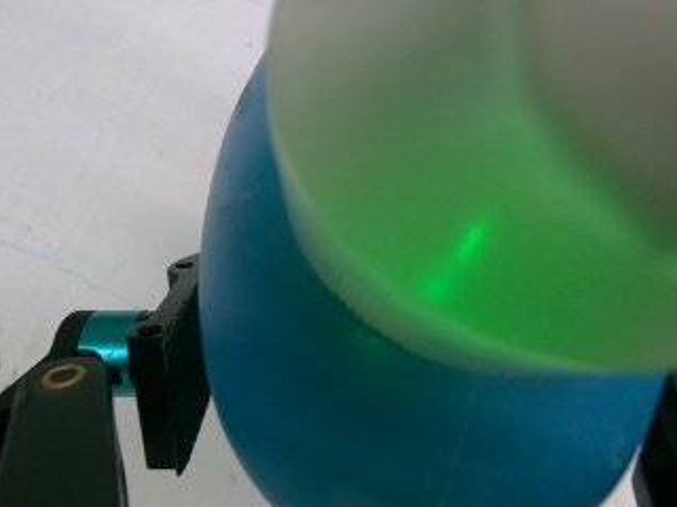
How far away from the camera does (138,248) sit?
0.21m

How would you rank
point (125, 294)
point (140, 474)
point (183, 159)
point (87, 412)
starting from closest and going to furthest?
point (87, 412) → point (140, 474) → point (125, 294) → point (183, 159)

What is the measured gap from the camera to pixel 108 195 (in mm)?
221

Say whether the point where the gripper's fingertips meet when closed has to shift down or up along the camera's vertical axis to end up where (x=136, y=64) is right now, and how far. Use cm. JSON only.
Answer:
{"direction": "up", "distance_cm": 11.0}

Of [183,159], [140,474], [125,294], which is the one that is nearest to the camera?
[140,474]

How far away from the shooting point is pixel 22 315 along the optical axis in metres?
0.20

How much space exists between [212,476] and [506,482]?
159 millimetres

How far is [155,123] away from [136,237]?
2.48 inches

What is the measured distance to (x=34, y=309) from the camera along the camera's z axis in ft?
0.66

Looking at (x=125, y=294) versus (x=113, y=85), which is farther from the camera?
(x=113, y=85)

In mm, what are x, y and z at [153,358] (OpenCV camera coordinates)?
(-35, 20, 83)

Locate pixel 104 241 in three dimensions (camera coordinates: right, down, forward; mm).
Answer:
(-113, -6, 214)

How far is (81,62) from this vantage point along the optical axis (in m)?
0.24

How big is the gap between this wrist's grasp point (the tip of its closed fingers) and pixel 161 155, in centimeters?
15.8

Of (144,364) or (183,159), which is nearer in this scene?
(144,364)

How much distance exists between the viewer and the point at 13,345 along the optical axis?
0.648 feet

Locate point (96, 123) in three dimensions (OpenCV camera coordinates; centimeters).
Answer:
(-12.7, -6.8, 23.1)

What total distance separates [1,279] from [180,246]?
0.09 m

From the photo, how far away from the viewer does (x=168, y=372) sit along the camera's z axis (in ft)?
0.28

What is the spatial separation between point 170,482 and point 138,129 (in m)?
0.17

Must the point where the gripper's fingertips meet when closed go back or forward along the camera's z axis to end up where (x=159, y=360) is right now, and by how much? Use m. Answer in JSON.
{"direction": "back", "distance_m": 0.029}

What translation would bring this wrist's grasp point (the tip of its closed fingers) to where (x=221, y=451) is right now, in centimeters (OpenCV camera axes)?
(-5.1, 7.8, 7.9)

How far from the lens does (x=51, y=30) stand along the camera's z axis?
0.25 metres

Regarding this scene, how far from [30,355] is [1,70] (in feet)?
0.52

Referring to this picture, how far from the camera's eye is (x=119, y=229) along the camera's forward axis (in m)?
0.22

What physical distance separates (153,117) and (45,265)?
92 millimetres

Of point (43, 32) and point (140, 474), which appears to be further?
point (43, 32)
